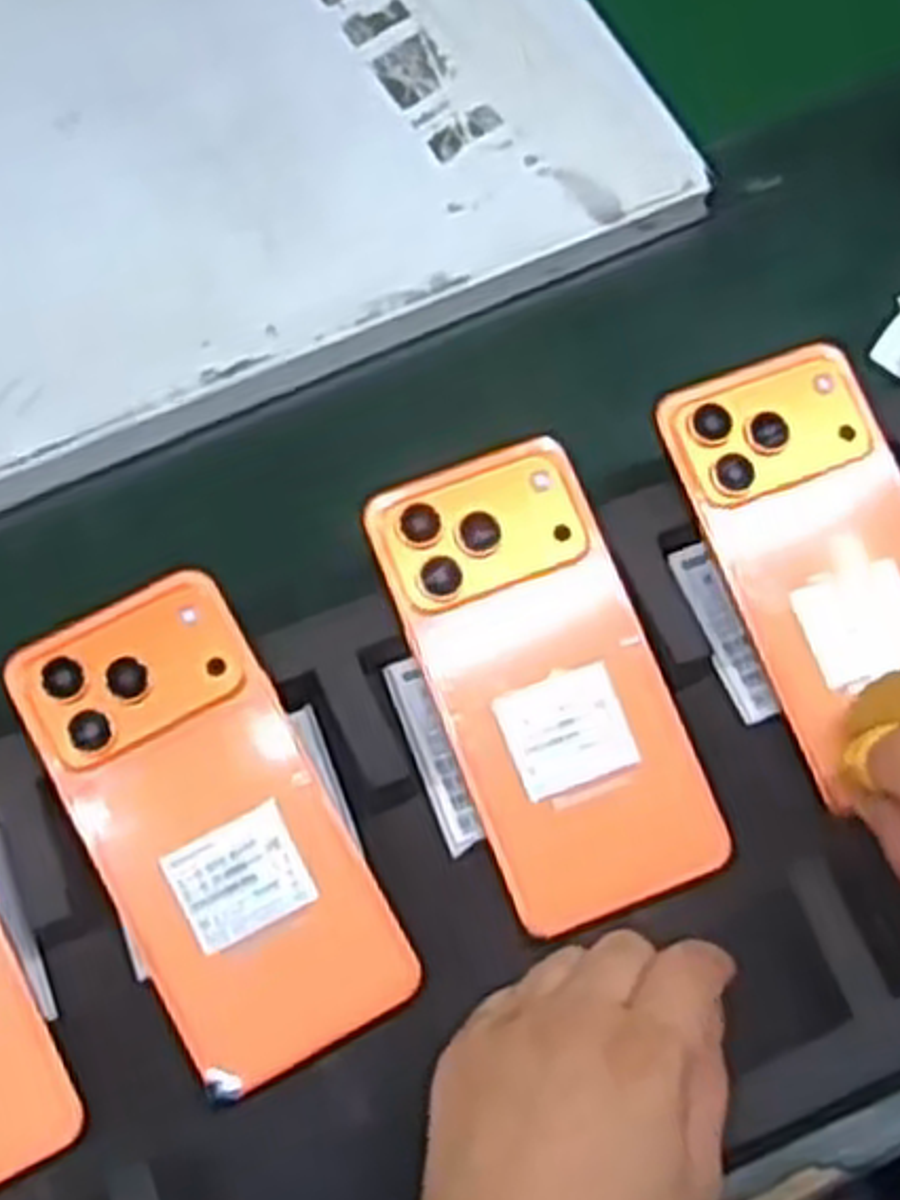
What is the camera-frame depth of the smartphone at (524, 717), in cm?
50.1
